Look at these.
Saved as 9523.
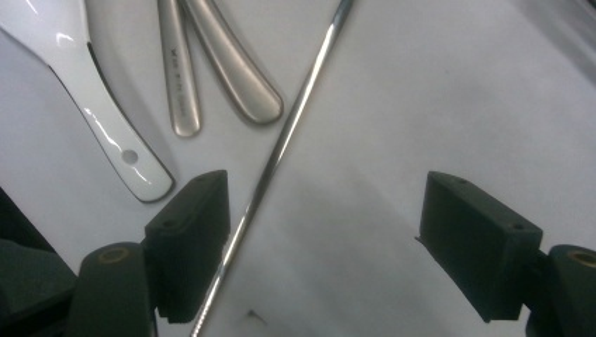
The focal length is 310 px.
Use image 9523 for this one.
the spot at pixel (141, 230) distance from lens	13.0 centimeters
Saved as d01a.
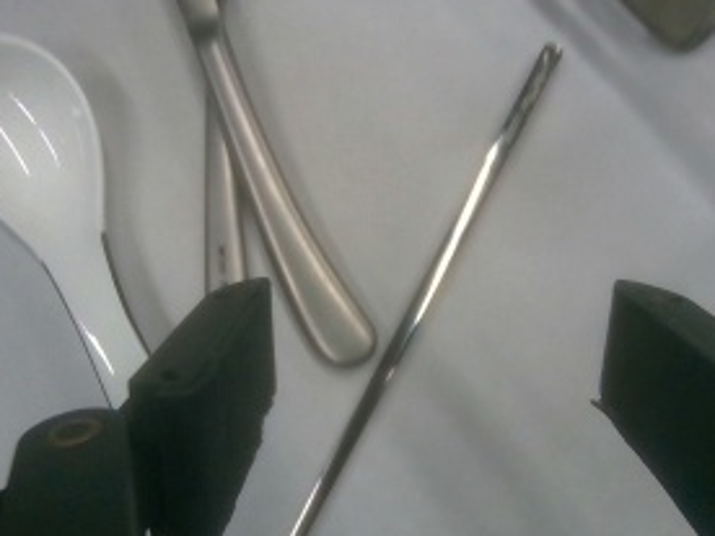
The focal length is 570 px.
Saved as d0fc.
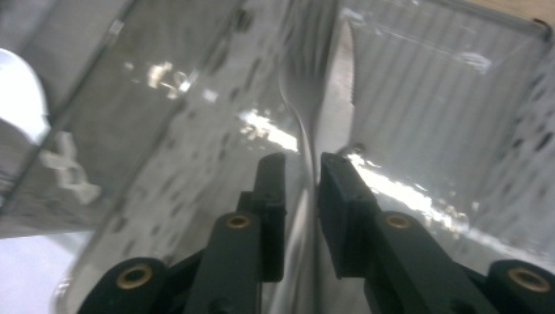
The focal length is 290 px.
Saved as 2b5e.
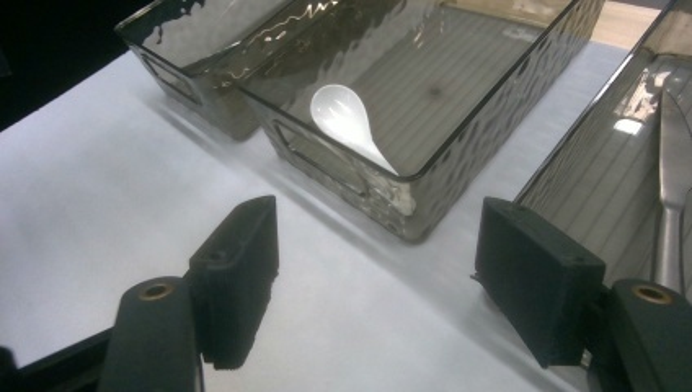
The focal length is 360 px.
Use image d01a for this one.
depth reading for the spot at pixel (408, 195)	17.7 centimeters
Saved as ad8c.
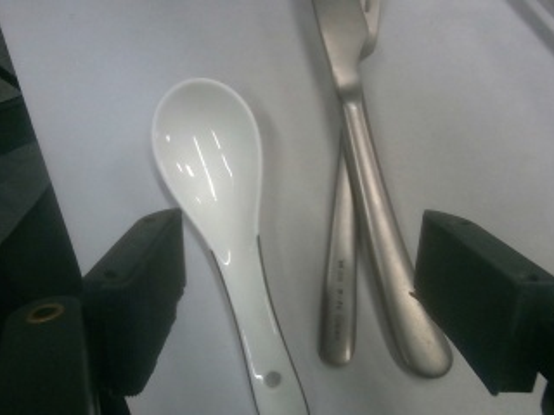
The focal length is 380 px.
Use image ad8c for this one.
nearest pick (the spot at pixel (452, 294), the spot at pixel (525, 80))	the spot at pixel (452, 294)
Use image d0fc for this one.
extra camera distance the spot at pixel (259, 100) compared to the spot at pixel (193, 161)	4.3 centimeters
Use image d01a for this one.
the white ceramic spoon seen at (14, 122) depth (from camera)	17.0 centimeters
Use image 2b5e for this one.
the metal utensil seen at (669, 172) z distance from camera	22.6 centimeters
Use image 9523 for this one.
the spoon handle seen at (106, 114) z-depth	12.2 centimeters
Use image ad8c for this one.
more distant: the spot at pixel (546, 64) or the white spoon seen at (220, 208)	the spot at pixel (546, 64)
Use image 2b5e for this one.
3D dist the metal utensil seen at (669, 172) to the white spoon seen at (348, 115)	22.1 centimeters
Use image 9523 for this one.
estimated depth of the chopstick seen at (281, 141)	13.3 centimeters
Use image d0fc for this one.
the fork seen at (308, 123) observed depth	18.4 centimeters
